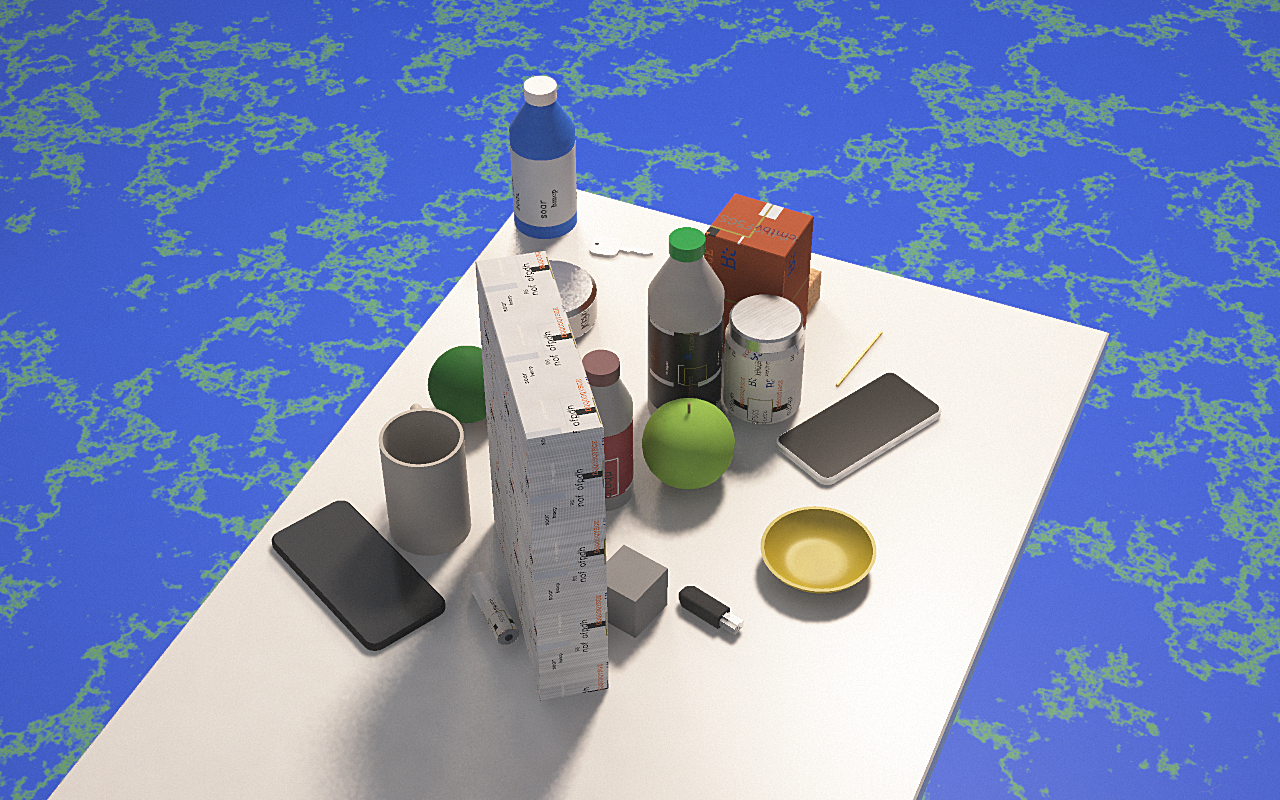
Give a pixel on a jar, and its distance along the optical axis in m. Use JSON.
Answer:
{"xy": [763, 359], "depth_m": 1.688}

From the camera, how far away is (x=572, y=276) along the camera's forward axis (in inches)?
72.35

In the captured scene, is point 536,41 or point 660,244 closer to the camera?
point 660,244

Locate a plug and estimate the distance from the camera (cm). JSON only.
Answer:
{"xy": [709, 609], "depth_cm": 157.3}

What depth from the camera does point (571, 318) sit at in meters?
1.803

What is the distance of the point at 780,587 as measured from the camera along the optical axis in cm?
160.8

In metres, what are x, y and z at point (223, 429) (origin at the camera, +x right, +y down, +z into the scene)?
(-0.565, 0.040, 2.743)

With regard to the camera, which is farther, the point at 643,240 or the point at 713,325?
the point at 643,240

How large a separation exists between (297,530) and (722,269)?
426mm

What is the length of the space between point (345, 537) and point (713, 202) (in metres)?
1.569

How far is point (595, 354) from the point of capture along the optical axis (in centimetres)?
159.7

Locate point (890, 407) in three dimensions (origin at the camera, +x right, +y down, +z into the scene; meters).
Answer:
(0.217, 0.006, 1.749)

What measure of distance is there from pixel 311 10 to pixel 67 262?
74.6 cm

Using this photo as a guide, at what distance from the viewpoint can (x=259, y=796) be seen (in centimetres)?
146.2

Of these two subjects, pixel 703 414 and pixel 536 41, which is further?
pixel 536 41

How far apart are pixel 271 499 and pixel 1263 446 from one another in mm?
1323

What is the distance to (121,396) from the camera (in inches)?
109.88

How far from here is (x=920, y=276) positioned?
117.23 inches

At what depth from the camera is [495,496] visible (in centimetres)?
161.6
